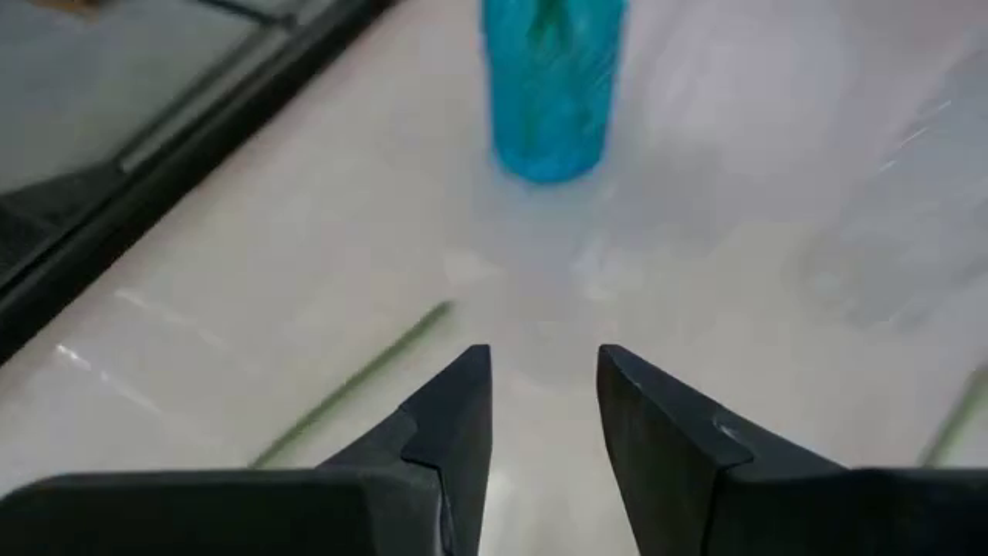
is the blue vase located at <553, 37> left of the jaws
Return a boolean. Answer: false
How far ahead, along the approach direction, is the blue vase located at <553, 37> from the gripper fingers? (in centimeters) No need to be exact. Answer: 13cm more.
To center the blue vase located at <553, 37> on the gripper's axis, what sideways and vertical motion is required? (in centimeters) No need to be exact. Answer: It's 1cm right and 8cm up in the gripper's frame.
